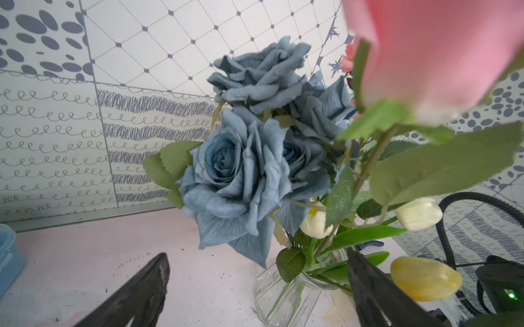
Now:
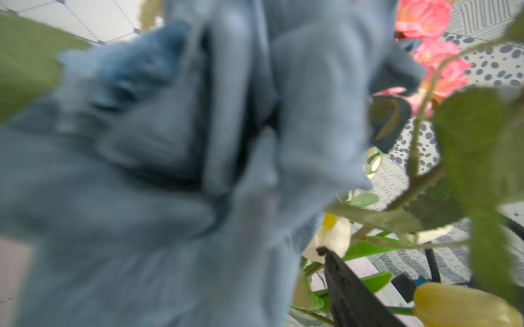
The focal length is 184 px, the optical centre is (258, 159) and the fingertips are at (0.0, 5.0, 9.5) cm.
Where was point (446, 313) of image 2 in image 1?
[406, 274]
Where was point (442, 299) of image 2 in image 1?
[405, 265]
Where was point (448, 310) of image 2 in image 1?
[408, 272]
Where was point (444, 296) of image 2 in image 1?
[407, 263]
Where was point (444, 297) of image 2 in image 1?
[407, 264]
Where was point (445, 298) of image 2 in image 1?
[407, 265]
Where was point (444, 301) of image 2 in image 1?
[406, 266]
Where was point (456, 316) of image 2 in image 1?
[412, 275]
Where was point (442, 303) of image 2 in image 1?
[405, 268]
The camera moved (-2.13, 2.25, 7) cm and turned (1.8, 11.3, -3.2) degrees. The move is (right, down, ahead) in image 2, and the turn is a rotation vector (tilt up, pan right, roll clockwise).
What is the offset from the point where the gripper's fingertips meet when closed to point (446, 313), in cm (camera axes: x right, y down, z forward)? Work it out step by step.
Same point in image 1: (406, 274)
Lens distortion: small
Without the rotation = (406, 274) rotated by (-1.8, -11.3, 3.2) degrees = (350, 274)
Parallax in x = 350 - 446 = -96 px
Pixels from centre = 350 - 258 = 92 px
Depth = (focal length * move right - pixels from centre * move ahead) / parallax = (184 * (-2.13) - 92 * 7) / (-96) = (-391.92 - 644) / (-96) = -1035.92 / (-96) = 10.8 cm
Right of the camera ~ 11.1 cm
Down from the camera ~ 8.5 cm
From the fingertips = (right, down, depth) - fingertips = (11.1, 8.5, 10.8) - (0.0, 5.0, 9.5) = (11.1, 3.5, 1.3) cm
Between the fingers? no
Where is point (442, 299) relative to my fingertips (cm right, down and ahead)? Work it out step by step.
Same point in image 1: (405, 265)
Lens distortion: small
Without the rotation = (405, 265) rotated by (-1.8, -11.3, 3.2) degrees = (350, 266)
Parallax in x = 350 - 442 = -92 px
Pixels from centre = 350 - 258 = 92 px
Depth = (focal length * move right - pixels from centre * move ahead) / parallax = (184 * (-2.13) - 92 * 7) / (-92) = (-391.92 - 644) / (-92) = -1035.92 / (-92) = 11.3 cm
Right of the camera ~ 11.4 cm
Down from the camera ~ 8.1 cm
From the fingertips = (right, down, depth) - fingertips = (11.4, 8.1, 11.3) - (0.0, 5.0, 9.5) = (11.4, 3.1, 1.8) cm
Between the fingers? no
